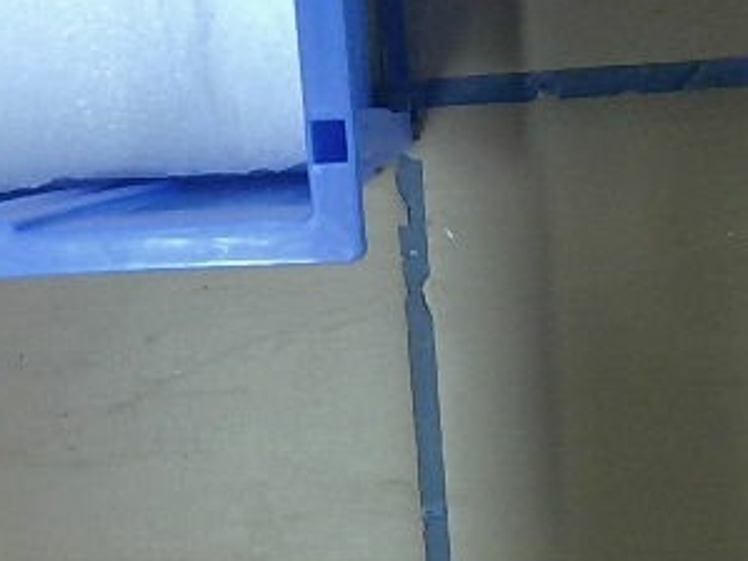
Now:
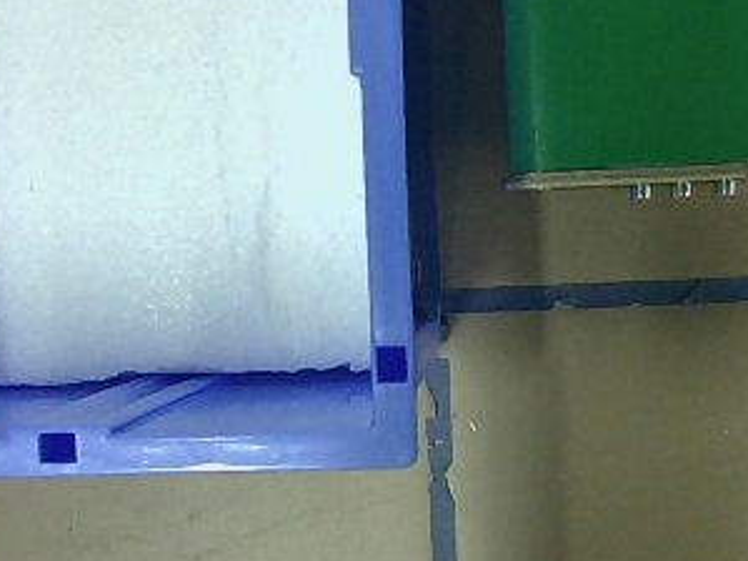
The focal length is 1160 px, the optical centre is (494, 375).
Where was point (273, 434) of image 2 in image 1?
[201, 227]
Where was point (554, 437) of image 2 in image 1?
[540, 244]
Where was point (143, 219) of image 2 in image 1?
[67, 1]
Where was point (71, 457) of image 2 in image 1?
out of view
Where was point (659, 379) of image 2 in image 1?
[656, 176]
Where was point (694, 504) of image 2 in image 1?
[695, 315]
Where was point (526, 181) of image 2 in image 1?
out of view
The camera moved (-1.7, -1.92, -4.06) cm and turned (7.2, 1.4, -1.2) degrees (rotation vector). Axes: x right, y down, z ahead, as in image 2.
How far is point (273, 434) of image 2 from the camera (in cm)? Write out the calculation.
In image 1: (201, 227)
Lens distortion: small
With the camera's turn undone = (201, 227) rotated by (-7.2, -1.4, 1.2) degrees = (175, 367)
Disparity in x = 175 − 273 = -98 px
Pixels from centre = 175 − 494 = -319 px
Depth = (focal length × move right − pixels from centre × move ahead) ÷ disparity = (1160 × (-1.7) − (-319) × (-4.06)) ÷ (-98) = (-1972 − 1295.14) ÷ (-98) = -3267.14 ÷ (-98) = 33.3 cm
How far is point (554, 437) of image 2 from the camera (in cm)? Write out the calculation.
In image 1: (540, 244)
Lens distortion: small
With the camera's turn undone = (540, 244) rotated by (-7.2, -1.4, 1.2) degrees = (513, 391)
Disparity in y = 391 − 437 = -46 px
Pixels from centre = 391 − 375 = 16 px
Depth = (focal length × move down − pixels from centre × move ahead) ÷ disparity = (1160 × (-1.92) − 16 × (-4.06)) ÷ (-46) = (-2227.2 − (-64.96)) ÷ (-46) = -2162.24 ÷ (-46) = 47.0 cm
